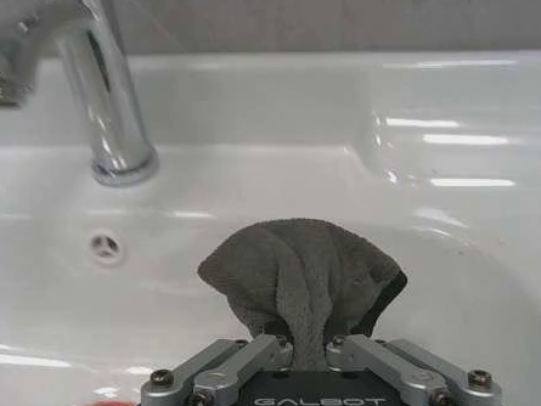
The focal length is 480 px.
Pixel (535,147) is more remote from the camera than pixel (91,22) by 0.056 m.
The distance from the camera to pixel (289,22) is 0.366 m.
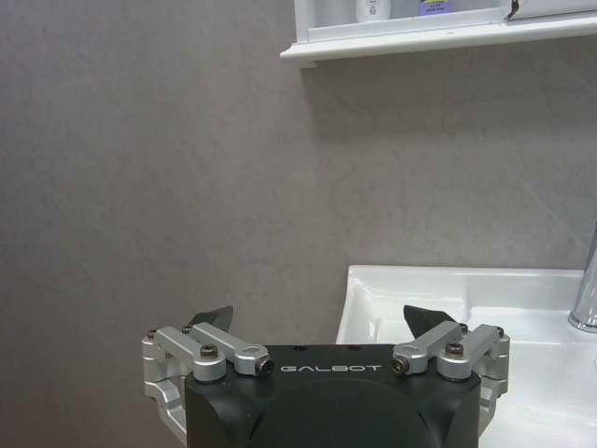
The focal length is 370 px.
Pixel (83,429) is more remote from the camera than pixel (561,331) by 0.491 m.
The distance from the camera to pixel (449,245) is 0.673 m.
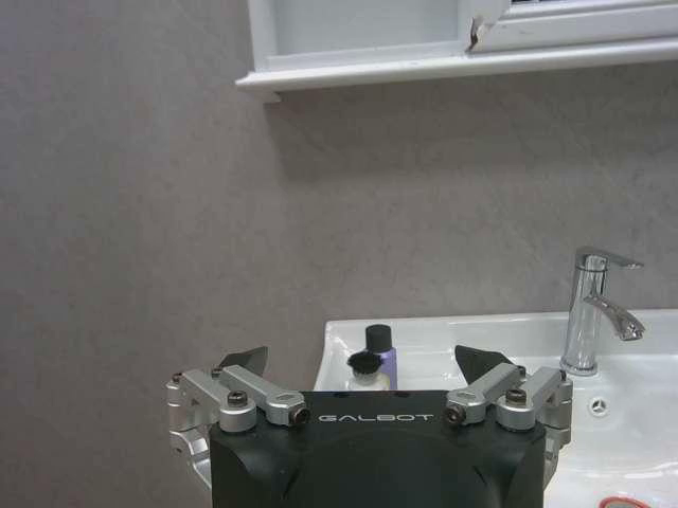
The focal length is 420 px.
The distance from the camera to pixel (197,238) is 0.705 m.
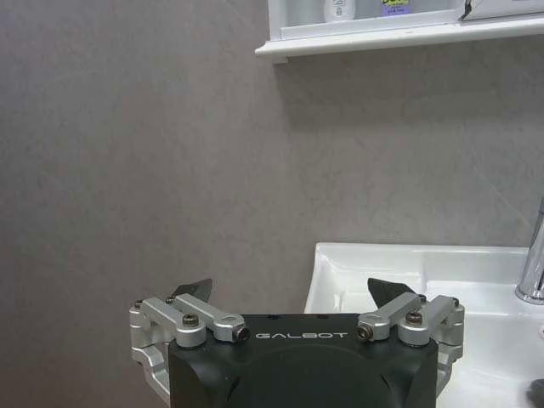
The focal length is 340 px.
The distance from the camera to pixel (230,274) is 0.804 m.
